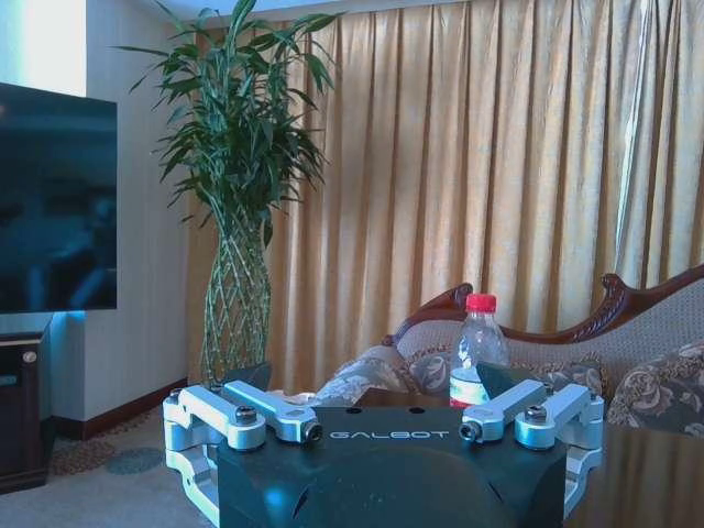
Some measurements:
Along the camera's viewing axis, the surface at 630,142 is 2.11 metres out.
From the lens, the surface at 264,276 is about 2.05 metres away.
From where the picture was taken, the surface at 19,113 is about 1.76 metres away.
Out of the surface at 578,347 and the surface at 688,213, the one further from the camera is the surface at 688,213.
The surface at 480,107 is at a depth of 2.31 metres.
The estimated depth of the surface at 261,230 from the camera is 2.19 metres.
